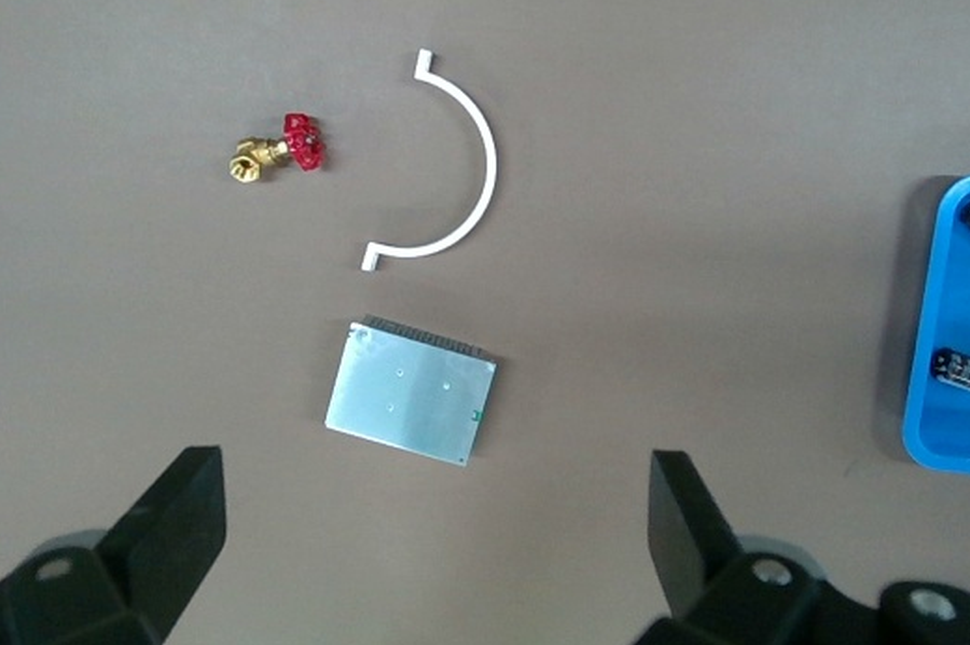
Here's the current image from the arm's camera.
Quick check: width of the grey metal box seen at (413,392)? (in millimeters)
133 millimeters.
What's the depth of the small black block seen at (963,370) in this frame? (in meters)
0.616 meters.
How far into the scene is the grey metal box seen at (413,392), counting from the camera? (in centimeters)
63.0 centimeters.
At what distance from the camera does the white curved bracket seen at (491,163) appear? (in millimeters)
628 millimeters.
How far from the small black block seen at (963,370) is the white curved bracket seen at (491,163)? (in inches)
17.5 inches.
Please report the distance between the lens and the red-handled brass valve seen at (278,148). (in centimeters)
62.0 centimeters.
